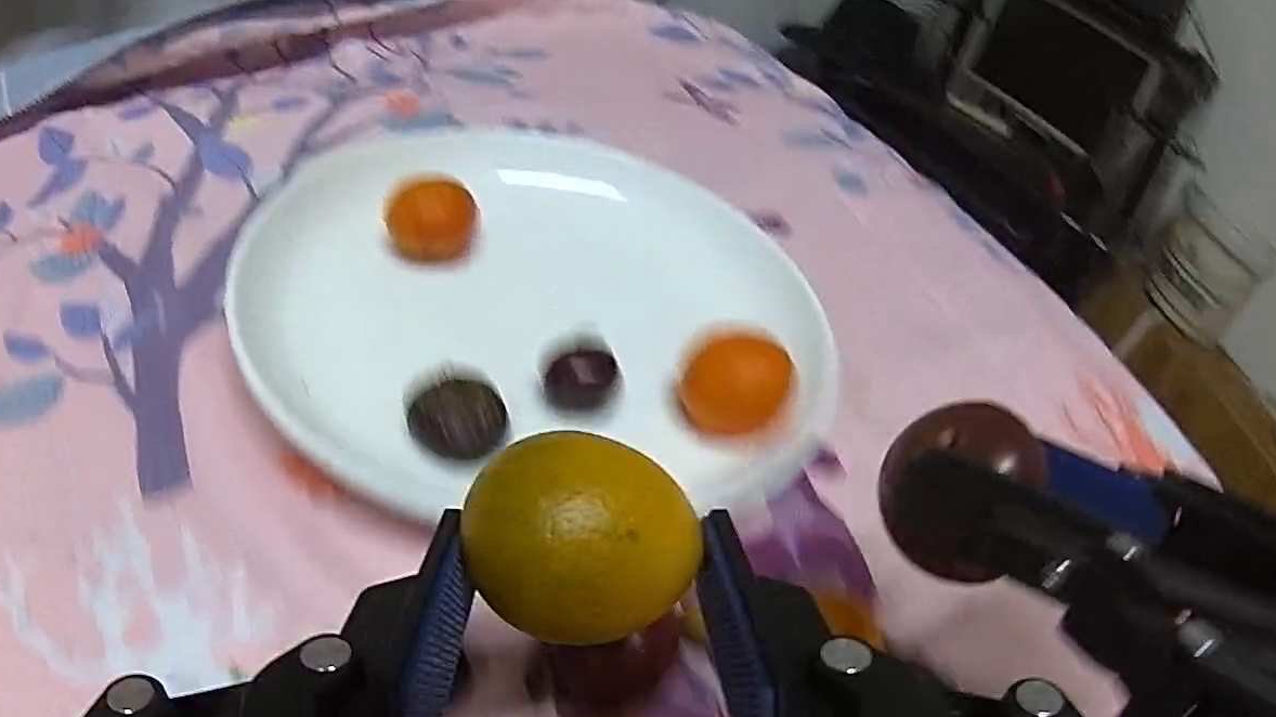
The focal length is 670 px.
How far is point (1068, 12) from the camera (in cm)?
100.2
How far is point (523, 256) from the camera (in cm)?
32.0
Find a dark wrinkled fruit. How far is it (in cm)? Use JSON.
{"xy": [457, 417], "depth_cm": 21.6}
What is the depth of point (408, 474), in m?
0.213
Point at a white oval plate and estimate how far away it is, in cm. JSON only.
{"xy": [595, 240], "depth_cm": 34.1}
